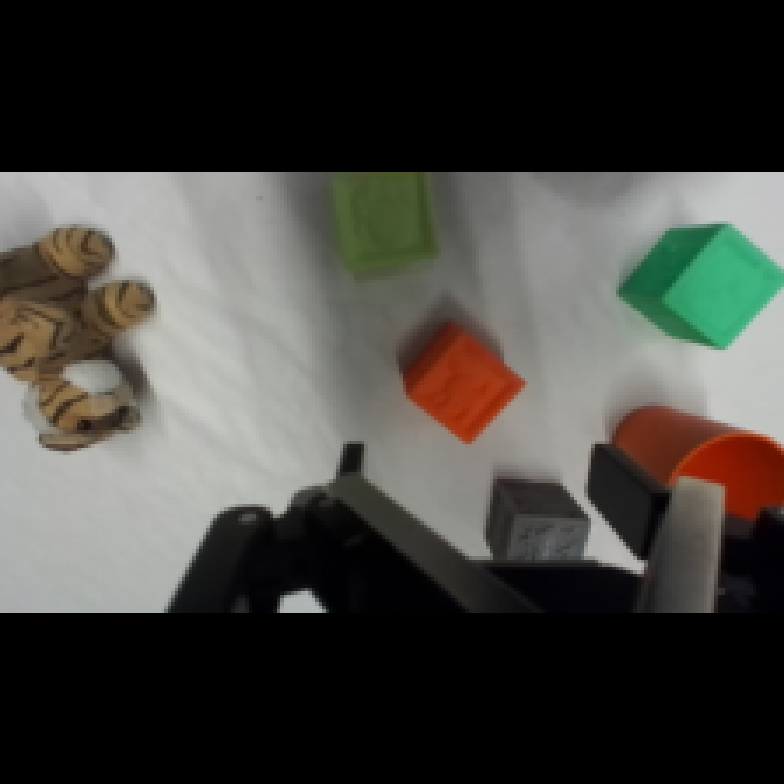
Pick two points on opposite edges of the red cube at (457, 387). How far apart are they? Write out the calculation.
Real size ≈ 5.5 cm
Edge pixels: (432, 418), (488, 351)
Size in the image = sqrt((488 - 432)^2 + (418 - 351)^2) = 87 px
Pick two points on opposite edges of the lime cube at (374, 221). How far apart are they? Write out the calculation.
Real size ≈ 5.3 cm
Edge pixels: (338, 226), (432, 214)
Size in the image = sqrt((432 - 338)^2 + (226 - 214)^2) = 95 px
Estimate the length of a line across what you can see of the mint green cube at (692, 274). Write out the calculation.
Real size ≈ 7.8 cm
Edge pixels: (656, 242), (747, 324)
Size in the image = sqrt((747 - 656)^2 + (324 - 242)^2) = 122 px
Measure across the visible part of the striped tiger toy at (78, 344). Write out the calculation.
Real size ≈ 13.9 cm
Edge pixels: (78, 225), (78, 449)
Size in the image = 449 - 225 = 224 px
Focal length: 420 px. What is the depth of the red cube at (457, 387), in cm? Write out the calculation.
Distance = focal length * real size / size in the image = 420 * 5.5 / 87 = 26.6 cm
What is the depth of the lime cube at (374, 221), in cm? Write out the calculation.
Distance = focal length * real size / size in the image = 420 * 5.3 / 95 = 23.4 cm
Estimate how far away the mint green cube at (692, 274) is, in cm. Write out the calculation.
Distance = focal length * real size / size in the image = 420 * 7.8 / 122 = 26.9 cm
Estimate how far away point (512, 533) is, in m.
0.29
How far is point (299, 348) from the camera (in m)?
0.31
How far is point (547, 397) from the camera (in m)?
0.33
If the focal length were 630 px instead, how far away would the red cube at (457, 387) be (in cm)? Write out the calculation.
Distance = focal length * real size / size in the image = 630 * 5.5 / 87 = 39.8 cm
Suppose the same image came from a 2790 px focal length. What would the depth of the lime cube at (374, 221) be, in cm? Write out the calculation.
Distance = focal length * real size / size in the image = 2790 * 5.3 / 95 = 155.7 cm
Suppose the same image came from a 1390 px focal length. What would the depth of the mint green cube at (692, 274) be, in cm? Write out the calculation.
Distance = focal length * real size / size in the image = 1390 * 7.8 / 122 = 88.9 cm
